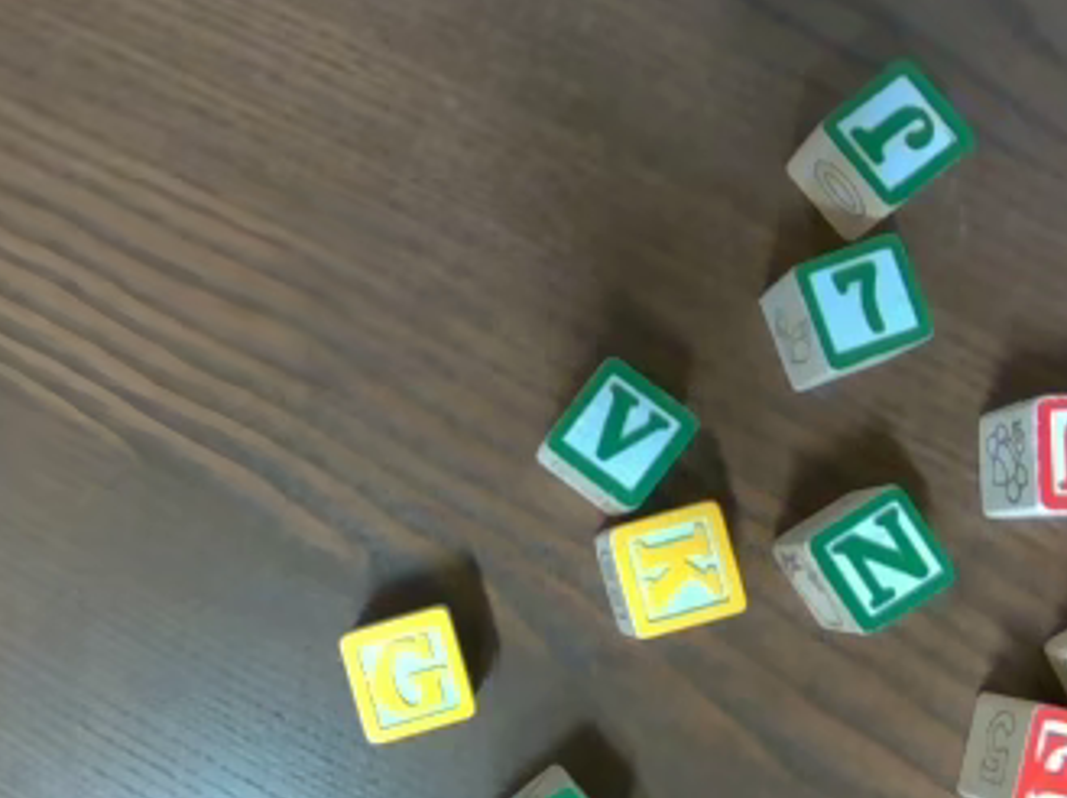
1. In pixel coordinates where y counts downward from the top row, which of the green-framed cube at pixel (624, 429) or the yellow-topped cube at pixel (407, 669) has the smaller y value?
the green-framed cube
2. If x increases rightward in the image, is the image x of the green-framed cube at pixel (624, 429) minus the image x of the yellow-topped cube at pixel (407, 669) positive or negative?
positive
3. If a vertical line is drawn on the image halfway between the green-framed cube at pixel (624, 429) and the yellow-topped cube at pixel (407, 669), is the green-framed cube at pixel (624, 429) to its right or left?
right
